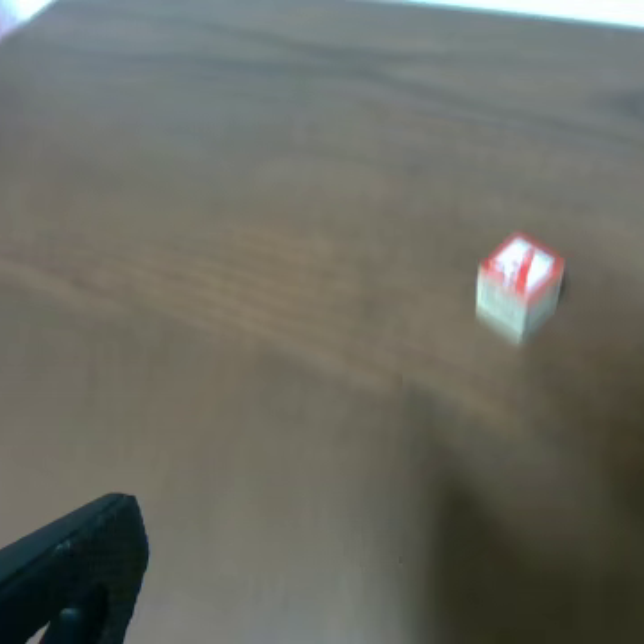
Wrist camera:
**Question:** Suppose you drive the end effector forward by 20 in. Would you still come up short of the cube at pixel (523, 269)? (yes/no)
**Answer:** no

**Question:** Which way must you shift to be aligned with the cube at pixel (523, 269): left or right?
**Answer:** right

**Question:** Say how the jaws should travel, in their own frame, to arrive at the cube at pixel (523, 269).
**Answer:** right by 2.1 in, down by 0.9 in, forward by 7.1 in

